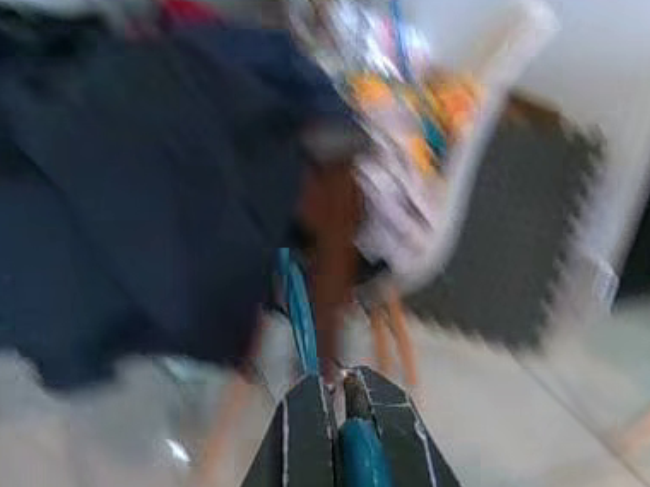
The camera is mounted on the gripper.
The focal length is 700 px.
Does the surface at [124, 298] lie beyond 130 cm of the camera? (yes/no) No.
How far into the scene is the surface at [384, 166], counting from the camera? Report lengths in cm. Roughly 83 cm from the viewpoint.
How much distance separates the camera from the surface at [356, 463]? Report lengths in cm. It's about 8 cm away.
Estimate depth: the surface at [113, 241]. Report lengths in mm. Looks like 527 mm.
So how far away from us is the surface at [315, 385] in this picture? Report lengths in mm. Close to 95 mm.
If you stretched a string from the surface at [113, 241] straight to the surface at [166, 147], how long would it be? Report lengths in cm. I'd say 8 cm.
